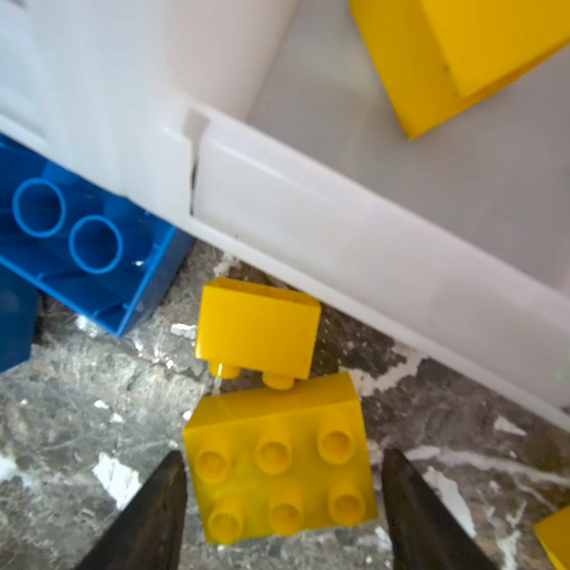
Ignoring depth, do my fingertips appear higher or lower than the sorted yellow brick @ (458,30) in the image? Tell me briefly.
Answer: In the image, the fingertips appear lower than the sorted yellow brick @ (458,30).
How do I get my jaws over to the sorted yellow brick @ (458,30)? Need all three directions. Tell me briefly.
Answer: Should be 33mm to the right, 96mm up and 12mm forward.
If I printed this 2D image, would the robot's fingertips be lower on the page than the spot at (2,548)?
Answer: No.
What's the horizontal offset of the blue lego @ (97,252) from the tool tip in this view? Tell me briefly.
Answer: From here, 45mm to the left.
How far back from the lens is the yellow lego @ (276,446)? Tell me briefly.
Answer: 89mm, roughly.
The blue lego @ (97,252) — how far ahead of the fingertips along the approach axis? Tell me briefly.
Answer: 19mm ahead.
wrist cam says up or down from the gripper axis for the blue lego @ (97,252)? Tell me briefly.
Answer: Up in the wrist-cam view.
